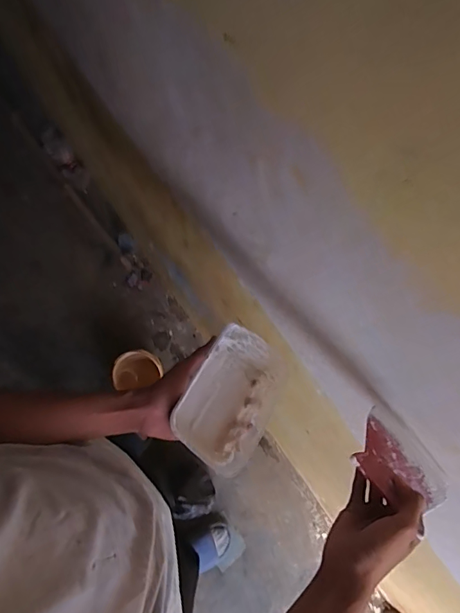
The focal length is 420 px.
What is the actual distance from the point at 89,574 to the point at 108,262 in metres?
1.333

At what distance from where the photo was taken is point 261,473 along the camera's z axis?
1.464 meters

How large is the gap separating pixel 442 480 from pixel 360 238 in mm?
327

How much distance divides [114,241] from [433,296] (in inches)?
54.92

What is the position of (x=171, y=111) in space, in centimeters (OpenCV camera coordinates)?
(-8.9, -29.6, 64.3)

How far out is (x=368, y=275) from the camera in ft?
1.449

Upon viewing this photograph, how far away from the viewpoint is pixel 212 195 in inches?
27.12

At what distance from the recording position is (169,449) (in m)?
1.355

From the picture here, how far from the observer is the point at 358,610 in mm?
392

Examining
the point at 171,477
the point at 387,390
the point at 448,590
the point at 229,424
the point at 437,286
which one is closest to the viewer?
the point at 437,286

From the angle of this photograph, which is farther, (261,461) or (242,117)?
(261,461)

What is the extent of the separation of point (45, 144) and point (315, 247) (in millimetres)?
1548

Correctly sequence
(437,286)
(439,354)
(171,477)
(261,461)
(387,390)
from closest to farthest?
(437,286), (439,354), (387,390), (171,477), (261,461)

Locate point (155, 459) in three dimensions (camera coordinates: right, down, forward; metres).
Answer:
(-0.235, 0.483, 1.344)

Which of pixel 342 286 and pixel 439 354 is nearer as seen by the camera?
pixel 439 354

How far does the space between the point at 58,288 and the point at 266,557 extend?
119.0 centimetres

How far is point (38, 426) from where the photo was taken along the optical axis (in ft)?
1.542

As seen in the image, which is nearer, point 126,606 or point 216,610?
point 126,606

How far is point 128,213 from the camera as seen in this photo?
131.0cm

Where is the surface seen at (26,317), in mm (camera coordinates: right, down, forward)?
(-725, 38, 1514)

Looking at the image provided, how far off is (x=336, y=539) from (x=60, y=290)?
136.0 cm

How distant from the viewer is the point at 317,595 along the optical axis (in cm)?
41.2

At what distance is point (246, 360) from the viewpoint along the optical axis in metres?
0.619
